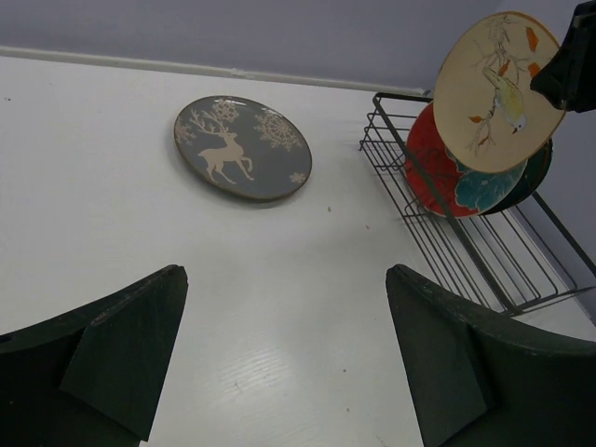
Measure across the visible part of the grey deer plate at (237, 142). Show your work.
Physical size ≈ 20.9 cm
Edge pixels: (179, 115), (306, 179)
Size in the image = √((306 - 179)² + (179 - 115)²) = 142 px
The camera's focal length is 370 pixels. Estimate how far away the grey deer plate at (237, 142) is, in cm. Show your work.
Distance = focal length · physical size / size in the image = 370 · 20.9 / 142 = 54.5 cm
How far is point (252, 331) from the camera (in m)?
0.410
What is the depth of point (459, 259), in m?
0.618
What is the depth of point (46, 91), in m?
0.484
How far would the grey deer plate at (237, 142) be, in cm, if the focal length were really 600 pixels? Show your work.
Distance = focal length · physical size / size in the image = 600 · 20.9 / 142 = 88.3 cm
